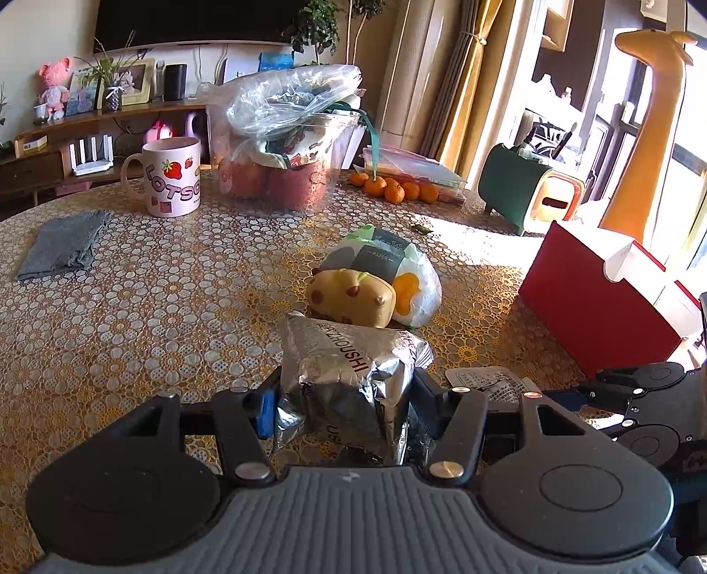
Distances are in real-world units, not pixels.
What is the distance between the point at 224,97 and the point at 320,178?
174 millimetres

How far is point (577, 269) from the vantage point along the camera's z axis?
0.303 meters

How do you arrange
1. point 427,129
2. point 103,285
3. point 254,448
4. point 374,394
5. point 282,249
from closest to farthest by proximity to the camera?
point 254,448 → point 374,394 → point 103,285 → point 282,249 → point 427,129

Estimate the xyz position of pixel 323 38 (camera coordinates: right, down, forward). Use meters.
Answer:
(-0.137, -1.335, 1.343)

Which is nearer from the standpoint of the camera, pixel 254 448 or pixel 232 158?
pixel 254 448

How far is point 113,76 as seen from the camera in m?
1.151

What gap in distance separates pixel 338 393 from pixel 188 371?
0.157 metres

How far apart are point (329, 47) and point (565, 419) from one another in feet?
6.399

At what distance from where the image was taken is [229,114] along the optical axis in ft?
1.142

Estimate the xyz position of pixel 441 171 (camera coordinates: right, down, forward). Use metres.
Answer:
(0.186, -0.247, 0.619)

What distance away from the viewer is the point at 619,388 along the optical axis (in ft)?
0.549

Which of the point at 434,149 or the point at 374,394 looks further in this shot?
the point at 434,149

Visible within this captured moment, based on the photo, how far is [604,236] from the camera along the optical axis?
38.5 centimetres

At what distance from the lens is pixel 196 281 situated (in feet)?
0.988

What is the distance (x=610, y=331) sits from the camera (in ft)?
0.855

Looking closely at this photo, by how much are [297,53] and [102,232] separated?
1.736 metres

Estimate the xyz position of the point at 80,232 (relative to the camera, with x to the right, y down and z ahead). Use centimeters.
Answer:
(-34.0, -7.8, 31.0)

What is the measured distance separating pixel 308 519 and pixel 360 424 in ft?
0.240

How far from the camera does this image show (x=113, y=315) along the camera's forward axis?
0.799 feet

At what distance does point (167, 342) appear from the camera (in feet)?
0.776

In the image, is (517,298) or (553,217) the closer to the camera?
(517,298)

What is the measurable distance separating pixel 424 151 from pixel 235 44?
4.164 feet

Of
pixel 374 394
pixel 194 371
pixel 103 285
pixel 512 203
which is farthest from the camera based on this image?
pixel 512 203
